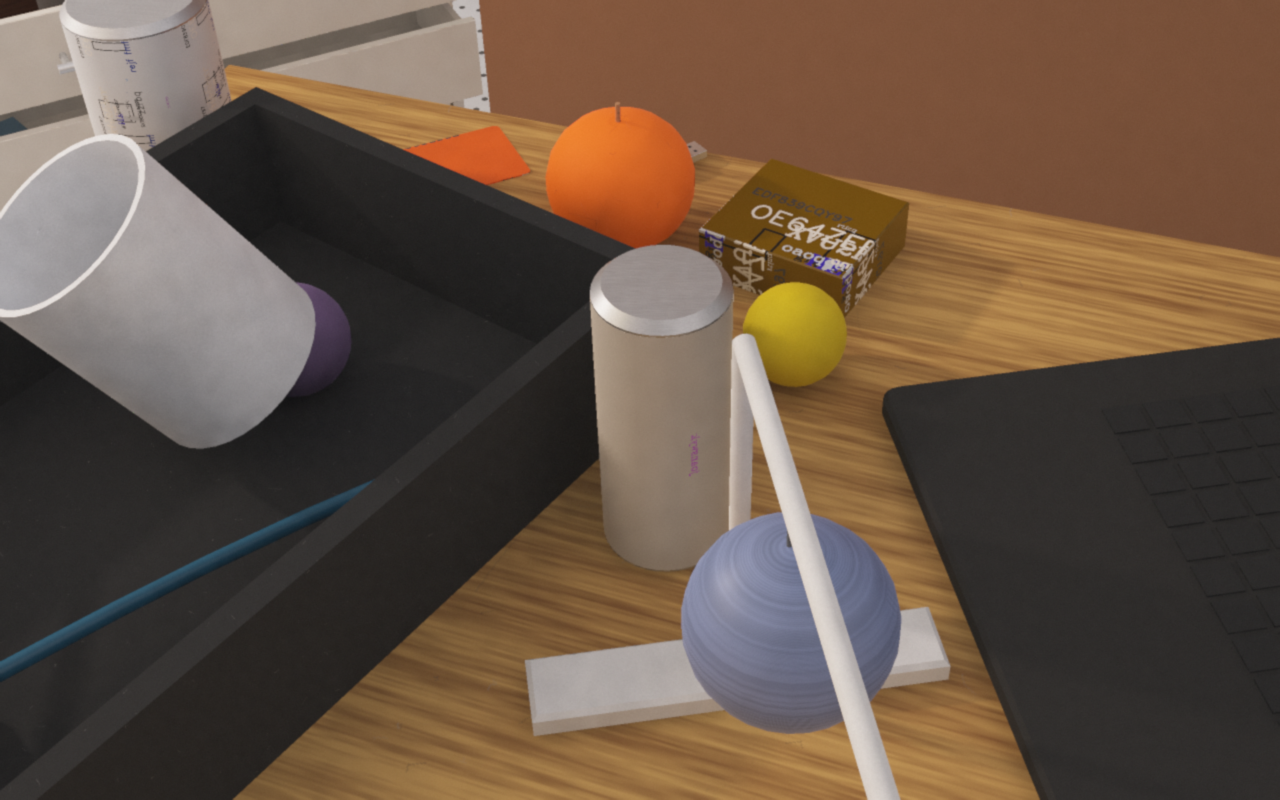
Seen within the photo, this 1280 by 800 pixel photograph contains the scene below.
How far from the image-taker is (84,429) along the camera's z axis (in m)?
0.726

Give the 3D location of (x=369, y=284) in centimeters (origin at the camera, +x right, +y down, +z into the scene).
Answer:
(-13.7, -5.8, 80.1)

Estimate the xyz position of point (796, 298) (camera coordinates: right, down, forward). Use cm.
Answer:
(7.0, -4.6, 71.2)

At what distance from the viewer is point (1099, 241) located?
817 mm

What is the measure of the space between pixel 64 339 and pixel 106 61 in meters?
0.239

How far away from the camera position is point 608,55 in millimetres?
1307

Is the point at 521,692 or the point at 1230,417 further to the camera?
the point at 1230,417

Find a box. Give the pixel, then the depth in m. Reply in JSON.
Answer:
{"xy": [805, 233], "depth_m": 0.780}

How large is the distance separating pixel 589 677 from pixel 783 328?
192 mm

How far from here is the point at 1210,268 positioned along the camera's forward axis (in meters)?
0.798

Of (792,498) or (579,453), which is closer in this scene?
(792,498)

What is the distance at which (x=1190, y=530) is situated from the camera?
25.51 inches

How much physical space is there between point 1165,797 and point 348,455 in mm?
368

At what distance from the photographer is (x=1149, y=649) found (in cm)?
60.4

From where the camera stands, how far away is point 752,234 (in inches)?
30.73

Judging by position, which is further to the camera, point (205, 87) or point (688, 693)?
point (205, 87)

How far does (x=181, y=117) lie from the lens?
82.2cm

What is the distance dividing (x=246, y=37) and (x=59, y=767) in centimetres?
146.3

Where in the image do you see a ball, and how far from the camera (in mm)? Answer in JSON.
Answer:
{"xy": [797, 333], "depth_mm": 706}
